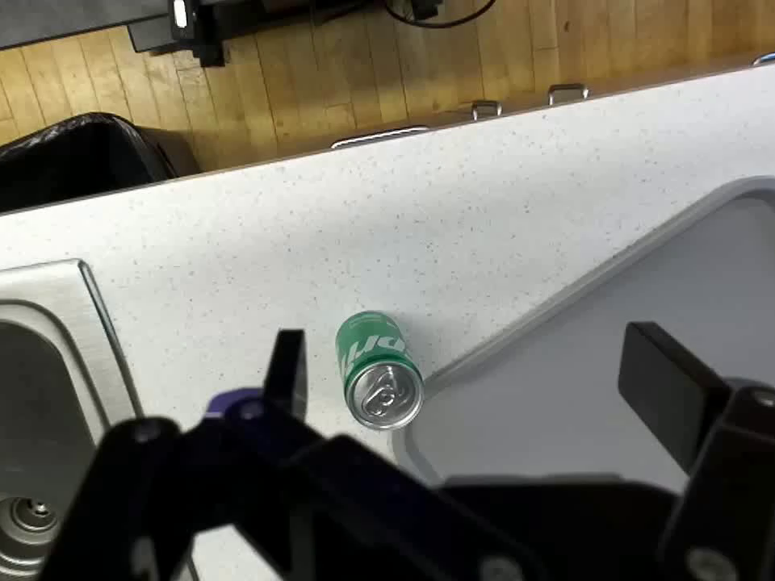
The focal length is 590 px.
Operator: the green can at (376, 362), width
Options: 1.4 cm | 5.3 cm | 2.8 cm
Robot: 5.3 cm
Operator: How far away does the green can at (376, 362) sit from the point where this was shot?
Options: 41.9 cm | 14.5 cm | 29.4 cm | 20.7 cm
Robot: 41.9 cm
